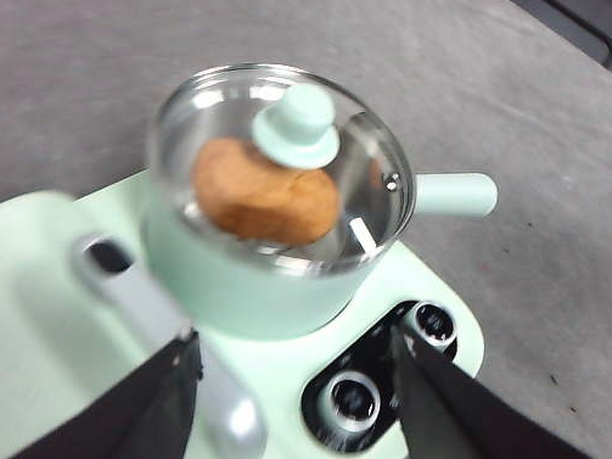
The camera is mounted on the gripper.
the point at x=281, y=29 depth (from camera) - 64cm
measured distance the point at x=119, y=42 to the point at x=3, y=194 - 22cm
camera range to the point at x=3, y=194 - 42cm
the point at x=240, y=391 to the point at x=281, y=29 straight line - 49cm
closest to lens, the point at x=250, y=227 or the point at x=23, y=96 - the point at x=250, y=227
extra depth of the point at x=549, y=70 over the point at x=240, y=391 - 49cm
the point at x=119, y=42 z-depth - 55cm
